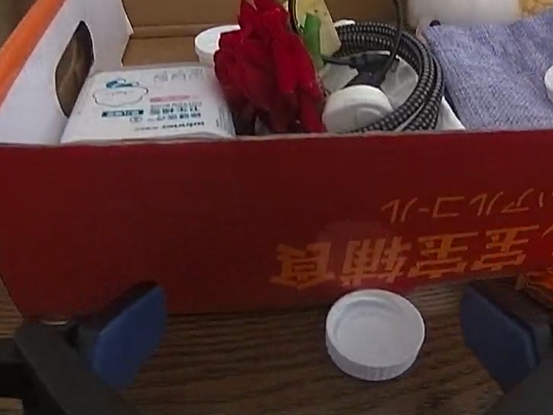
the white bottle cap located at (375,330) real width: 3.0 centimeters
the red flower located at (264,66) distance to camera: 19.8 centimeters
